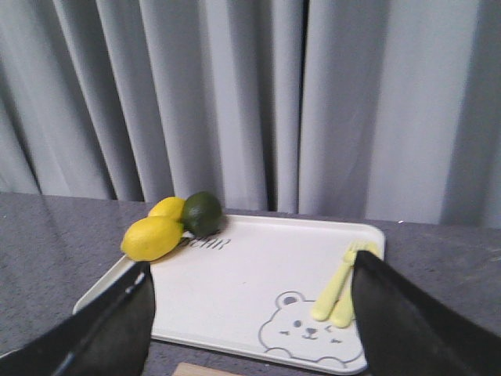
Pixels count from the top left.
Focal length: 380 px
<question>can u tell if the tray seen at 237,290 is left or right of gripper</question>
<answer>It's left for the tray seen at 237,290.</answer>
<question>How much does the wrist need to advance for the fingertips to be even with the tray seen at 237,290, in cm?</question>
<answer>Around 32.5cm forward.</answer>
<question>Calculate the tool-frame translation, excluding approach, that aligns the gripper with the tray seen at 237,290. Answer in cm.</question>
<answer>Move the gripper 1.9cm left and 24.3cm down.</answer>
